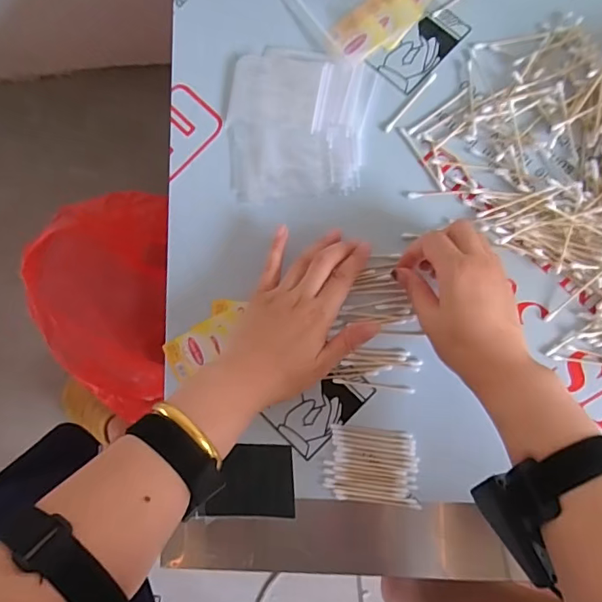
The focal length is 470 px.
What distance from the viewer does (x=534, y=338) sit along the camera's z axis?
41.6 centimetres

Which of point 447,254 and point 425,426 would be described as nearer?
point 447,254

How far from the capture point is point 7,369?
974 mm

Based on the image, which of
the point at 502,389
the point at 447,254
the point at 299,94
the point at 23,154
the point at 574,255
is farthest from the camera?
the point at 23,154

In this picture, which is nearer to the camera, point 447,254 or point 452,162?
point 447,254

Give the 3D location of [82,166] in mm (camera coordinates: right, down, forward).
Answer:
(-475, -291, 1027)

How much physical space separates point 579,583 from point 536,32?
462 mm

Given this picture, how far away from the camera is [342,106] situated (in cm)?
45.4

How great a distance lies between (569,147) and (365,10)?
0.237 metres

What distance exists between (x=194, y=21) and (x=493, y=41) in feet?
0.984

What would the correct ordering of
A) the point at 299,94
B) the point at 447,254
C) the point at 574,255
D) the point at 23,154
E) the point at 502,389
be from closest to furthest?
the point at 502,389 < the point at 447,254 < the point at 574,255 < the point at 299,94 < the point at 23,154

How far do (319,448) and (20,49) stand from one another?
3.892 ft

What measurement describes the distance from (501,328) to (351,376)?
144mm

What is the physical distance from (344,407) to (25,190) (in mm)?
935

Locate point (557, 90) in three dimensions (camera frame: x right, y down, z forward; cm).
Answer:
(23.2, -19.0, 42.8)

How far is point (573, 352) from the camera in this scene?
0.409 meters

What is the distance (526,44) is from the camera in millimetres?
445

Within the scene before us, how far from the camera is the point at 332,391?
1.407ft

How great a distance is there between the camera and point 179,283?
0.451 m

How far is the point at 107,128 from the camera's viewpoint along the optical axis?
1014 millimetres

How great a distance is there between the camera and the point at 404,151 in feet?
1.471

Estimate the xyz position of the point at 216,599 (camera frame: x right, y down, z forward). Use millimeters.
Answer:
(-155, 549, 870)

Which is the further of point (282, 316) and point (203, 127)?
point (203, 127)
